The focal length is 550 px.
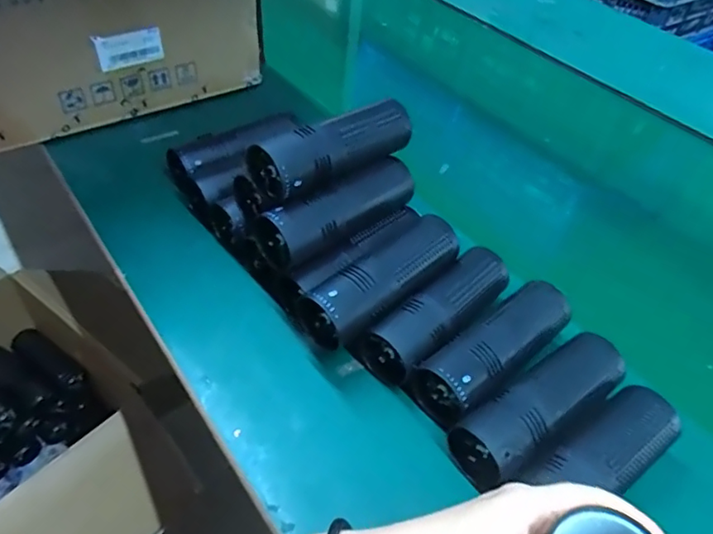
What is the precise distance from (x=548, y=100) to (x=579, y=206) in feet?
1.350

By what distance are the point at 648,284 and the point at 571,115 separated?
690 millimetres

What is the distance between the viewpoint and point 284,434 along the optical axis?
45.2 cm

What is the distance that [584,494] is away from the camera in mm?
270

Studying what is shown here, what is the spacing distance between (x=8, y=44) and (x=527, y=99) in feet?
6.032

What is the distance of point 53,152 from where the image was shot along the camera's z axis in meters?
0.704

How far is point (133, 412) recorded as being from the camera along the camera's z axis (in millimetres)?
828

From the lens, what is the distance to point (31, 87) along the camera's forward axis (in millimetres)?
690

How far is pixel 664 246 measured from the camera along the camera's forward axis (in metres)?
1.712

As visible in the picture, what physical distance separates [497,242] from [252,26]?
1612mm

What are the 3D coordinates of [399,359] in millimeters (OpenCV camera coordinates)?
(37, 78, 464)

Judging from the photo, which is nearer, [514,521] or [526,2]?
[514,521]

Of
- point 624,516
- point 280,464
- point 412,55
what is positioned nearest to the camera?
point 624,516

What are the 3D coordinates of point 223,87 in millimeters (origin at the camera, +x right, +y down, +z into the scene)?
(-199, -269, 824)

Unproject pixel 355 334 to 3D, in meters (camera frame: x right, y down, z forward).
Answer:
(-0.001, 0.058, 0.472)

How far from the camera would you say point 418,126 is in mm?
2239

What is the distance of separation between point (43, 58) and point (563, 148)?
1846 mm

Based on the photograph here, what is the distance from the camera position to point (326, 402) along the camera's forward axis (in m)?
0.475

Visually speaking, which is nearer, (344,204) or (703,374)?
(344,204)

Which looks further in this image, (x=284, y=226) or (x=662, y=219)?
(x=662, y=219)

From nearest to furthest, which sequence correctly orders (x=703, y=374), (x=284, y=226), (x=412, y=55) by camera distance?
(x=284, y=226) → (x=703, y=374) → (x=412, y=55)

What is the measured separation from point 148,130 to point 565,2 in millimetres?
1088

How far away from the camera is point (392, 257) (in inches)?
19.56
